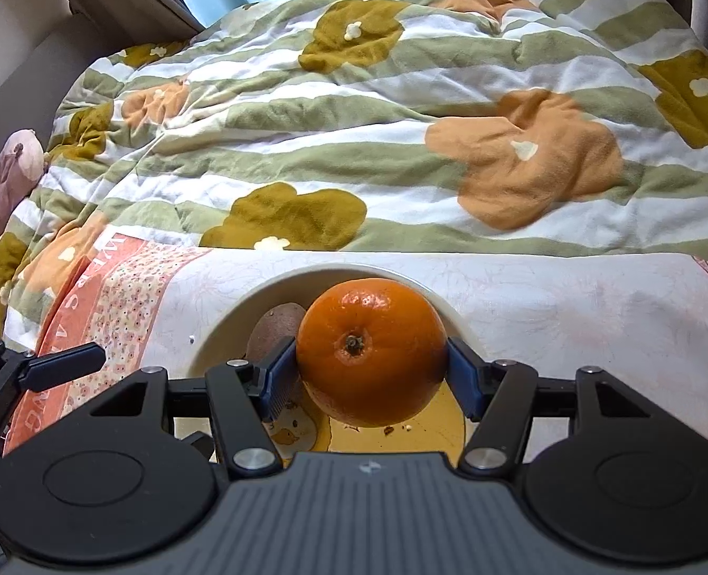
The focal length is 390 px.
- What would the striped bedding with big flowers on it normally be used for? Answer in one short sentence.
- It is normally used to keep someone warm in bed.
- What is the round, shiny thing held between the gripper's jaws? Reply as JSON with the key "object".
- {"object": "orange citrus fruit"}
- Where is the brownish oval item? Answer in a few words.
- In the bowl
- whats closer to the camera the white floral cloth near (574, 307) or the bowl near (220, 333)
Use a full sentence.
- Of the white floral cloth near (574, 307) and the bowl near (220, 333), the shallower in depth is the white floral cloth.
